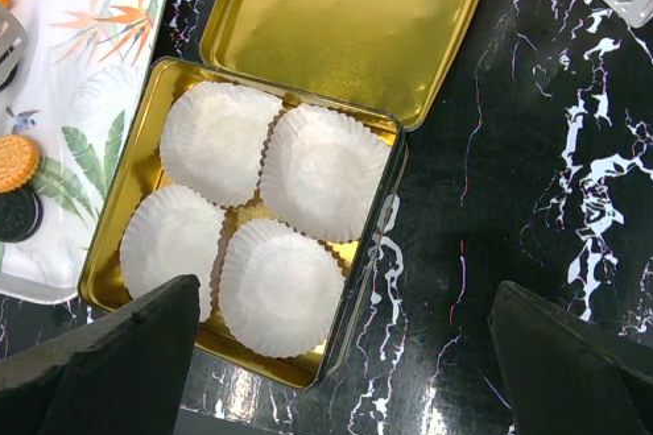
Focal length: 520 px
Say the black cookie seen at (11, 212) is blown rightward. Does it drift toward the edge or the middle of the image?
the middle
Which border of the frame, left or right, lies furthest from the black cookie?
right
